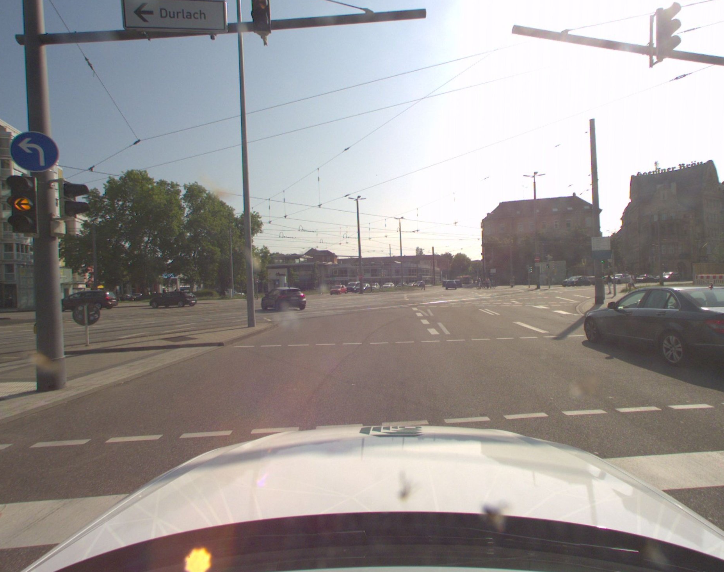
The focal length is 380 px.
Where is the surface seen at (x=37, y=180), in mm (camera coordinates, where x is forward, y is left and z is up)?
(5988, 4820, 1558)

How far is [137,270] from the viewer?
68.9 metres

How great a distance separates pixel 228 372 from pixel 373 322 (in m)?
8.50

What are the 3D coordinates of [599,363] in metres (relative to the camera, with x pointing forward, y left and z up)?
(6.71, -4.39, -1.40)

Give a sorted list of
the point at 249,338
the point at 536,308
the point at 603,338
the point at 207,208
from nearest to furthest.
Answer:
the point at 603,338 < the point at 249,338 < the point at 536,308 < the point at 207,208

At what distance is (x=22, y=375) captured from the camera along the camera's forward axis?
24.3 feet

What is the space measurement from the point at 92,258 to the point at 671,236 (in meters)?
101

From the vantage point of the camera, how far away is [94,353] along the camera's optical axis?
9725mm

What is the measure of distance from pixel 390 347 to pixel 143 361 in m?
5.33

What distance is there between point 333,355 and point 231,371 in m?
2.14

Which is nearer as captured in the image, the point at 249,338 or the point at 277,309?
the point at 249,338

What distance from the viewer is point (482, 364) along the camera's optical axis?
6.76 metres

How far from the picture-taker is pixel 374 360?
7.68 m

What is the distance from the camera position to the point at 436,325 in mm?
13252

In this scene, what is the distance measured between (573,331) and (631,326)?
369cm

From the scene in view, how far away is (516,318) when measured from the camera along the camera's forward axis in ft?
49.2

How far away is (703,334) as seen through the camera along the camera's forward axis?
18.8 feet

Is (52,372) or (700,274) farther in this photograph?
(700,274)

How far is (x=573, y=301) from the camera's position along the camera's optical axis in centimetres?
2290

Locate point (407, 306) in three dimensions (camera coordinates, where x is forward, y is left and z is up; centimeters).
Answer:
(2257, -281, -122)

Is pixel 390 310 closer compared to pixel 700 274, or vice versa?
pixel 390 310

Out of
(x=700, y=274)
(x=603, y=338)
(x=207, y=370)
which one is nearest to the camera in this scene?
(x=207, y=370)

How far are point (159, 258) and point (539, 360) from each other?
67.4m
